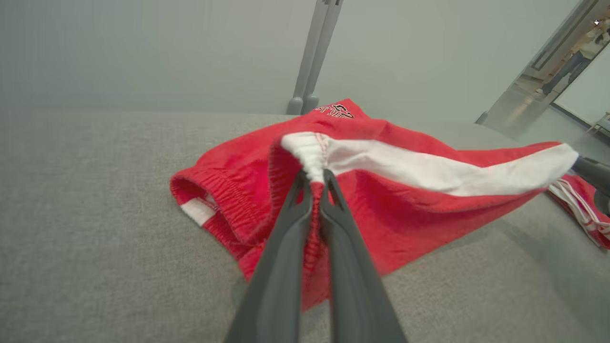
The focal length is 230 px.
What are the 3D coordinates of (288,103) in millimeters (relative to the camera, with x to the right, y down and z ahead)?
(-43, -158, 603)

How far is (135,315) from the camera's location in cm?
11.5

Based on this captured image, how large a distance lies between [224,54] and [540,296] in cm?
58.3

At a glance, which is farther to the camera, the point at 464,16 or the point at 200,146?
the point at 464,16

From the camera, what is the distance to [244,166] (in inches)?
6.67

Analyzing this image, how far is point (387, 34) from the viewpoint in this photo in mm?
574

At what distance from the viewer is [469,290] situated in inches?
7.20

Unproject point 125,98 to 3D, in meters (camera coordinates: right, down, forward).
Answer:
(-0.361, -0.131, 0.454)

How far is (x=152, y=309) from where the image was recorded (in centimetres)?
11.9

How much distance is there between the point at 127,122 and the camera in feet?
0.722

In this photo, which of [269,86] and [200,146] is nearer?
[200,146]

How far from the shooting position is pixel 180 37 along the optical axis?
0.421m

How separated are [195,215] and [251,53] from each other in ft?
1.392

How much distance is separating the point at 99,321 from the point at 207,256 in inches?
2.33

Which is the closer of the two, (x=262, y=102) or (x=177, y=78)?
(x=177, y=78)

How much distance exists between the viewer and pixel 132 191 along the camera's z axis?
0.165 metres

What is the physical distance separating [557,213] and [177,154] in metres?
0.513
